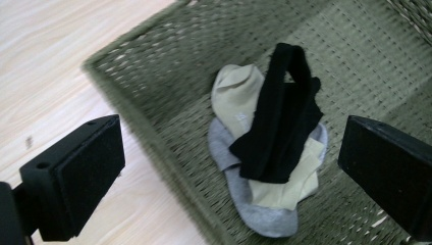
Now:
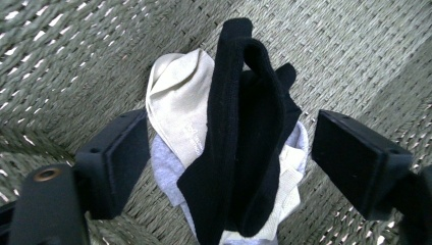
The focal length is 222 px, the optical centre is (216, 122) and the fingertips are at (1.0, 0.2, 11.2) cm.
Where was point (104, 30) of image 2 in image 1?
[197, 42]
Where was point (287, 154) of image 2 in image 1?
[311, 144]
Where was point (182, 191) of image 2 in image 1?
[233, 151]
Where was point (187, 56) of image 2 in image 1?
[244, 68]
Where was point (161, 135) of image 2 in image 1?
[220, 117]
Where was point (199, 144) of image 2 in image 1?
[246, 125]
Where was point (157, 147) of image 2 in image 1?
[215, 125]
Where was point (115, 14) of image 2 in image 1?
[206, 33]
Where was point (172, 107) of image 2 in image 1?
[229, 100]
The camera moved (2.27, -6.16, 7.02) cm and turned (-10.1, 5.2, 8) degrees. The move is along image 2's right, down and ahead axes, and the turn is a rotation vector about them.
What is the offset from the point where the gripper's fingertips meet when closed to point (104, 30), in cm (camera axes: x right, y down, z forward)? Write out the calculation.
In image 1: (197, 42)
Lens distortion: small
Corrected for the turn = (197, 42) rotated by (10.1, -5.2, -8) degrees = (159, -2)
Disparity in x = 159 - 104 = 55 px
Pixels from centre = 159 - 216 = -57 px
Depth = (focal length * move right - pixels from centre * move ahead) / disparity = (222 * 2.27 - (-57) * 7.02) / 55 = (503.94 - (-400.14)) / 55 = 904.08 / 55 = 16.4 cm
Right of the camera = (x - centre x) * depth / focal length = (104 - 216) * 16.4 / 222 = -8.3 cm
Down from the camera = (y - centre y) * depth / focal length = (30 - 122) * 16.4 / 222 = -6.8 cm
From the fingertips = (right, down, depth) - fingertips = (-8.3, -6.8, 16.4) - (1.0, 0.2, 11.2) = (-9.3, -7.0, 5.2) cm
Between the fingers? no
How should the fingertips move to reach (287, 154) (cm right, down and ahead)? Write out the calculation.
In image 1: (311, 144)
Lens distortion: small
Corrected for the turn = (311, 144) rotated by (10.1, -5.2, -8) degrees = (288, 93)
Disparity in y = 93 - 154 = -61 px
Pixels from centre = 93 - 122 = -29 px
Depth = (focal length * move down - pixels from centre * move ahead) / disparity = (222 * (-6.16) - (-29) * 7.02) / (-61) = (-1367.52 - (-203.58)) / (-61) = -1163.94 / (-61) = 19.1 cm
Right of the camera = (x - centre x) * depth / focal length = (287 - 216) * 19.1 / 222 = 6.1 cm
Down from the camera = (y - centre y) * depth / focal length = (154 - 122) * 19.1 / 222 = 2.8 cm
From the fingertips = (right, down, depth) - fingertips = (6.1, 2.8, 19.1) - (1.0, 0.2, 11.2) = (5.1, 2.6, 7.9) cm
Between the fingers? no
